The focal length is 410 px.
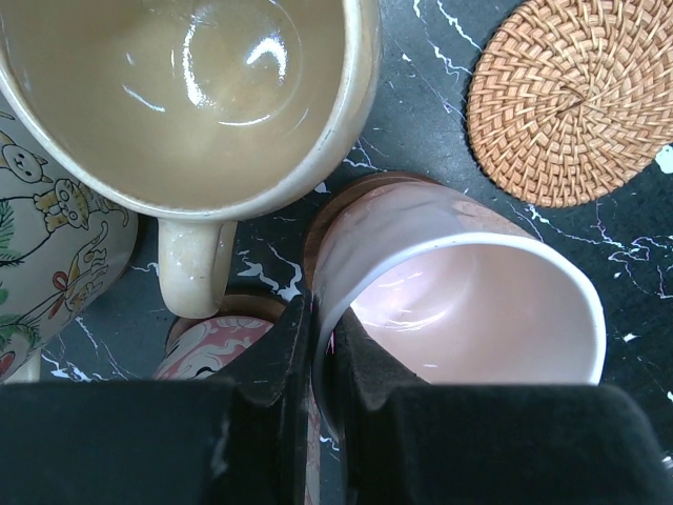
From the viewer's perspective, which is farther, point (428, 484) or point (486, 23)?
point (486, 23)

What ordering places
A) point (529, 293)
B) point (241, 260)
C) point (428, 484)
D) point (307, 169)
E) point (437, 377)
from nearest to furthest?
point (428, 484), point (307, 169), point (529, 293), point (437, 377), point (241, 260)

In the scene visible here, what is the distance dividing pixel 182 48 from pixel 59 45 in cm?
6.5

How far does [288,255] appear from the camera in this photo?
214mm

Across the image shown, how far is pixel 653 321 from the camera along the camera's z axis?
230 mm

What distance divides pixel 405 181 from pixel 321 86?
5.6cm

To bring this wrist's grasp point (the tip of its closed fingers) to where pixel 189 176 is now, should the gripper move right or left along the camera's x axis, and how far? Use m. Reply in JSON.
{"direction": "left", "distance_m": 0.042}

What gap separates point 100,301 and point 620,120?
0.27 meters

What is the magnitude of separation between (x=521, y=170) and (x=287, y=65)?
0.382 feet

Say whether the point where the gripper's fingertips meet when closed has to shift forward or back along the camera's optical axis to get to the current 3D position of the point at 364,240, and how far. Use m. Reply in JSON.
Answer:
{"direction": "back", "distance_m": 0.019}

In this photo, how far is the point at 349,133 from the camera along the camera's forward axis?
106 millimetres

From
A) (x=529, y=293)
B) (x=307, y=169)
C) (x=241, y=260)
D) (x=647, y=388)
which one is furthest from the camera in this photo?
(x=647, y=388)

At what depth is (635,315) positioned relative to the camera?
228 millimetres

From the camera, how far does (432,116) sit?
0.19 meters

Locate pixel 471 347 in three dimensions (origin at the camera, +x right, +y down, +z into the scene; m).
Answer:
(0.060, 0.039, 0.173)

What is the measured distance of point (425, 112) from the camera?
188 mm

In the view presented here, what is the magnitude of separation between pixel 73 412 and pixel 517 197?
0.671ft

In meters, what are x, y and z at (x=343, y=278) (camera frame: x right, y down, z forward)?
(0.004, 0.007, 0.121)

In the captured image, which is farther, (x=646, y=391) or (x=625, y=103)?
(x=646, y=391)

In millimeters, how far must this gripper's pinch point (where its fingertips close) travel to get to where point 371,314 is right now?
47

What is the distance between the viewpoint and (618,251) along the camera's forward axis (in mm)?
214

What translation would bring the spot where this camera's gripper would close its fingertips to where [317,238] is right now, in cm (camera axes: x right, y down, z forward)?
(-0.4, -2.7, 5.5)

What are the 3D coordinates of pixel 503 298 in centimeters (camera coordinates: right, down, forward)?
(7.0, 1.7, 16.6)

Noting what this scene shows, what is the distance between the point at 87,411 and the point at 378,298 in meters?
0.16

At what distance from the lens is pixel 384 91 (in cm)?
18.5

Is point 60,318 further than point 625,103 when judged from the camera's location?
No

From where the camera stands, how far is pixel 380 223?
0.440ft
